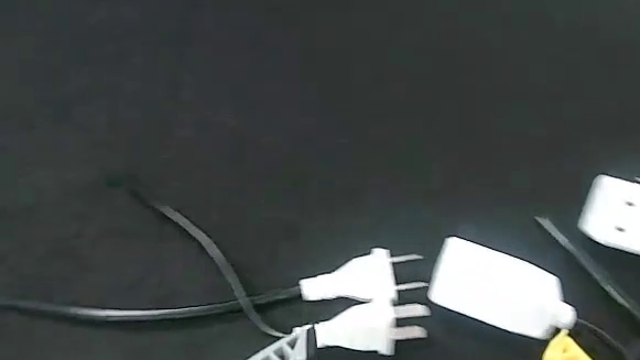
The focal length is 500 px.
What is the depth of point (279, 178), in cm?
24.8
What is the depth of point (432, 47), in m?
0.30
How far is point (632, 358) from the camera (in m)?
0.22
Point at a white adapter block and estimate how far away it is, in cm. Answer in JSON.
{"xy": [495, 287], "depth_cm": 20.9}
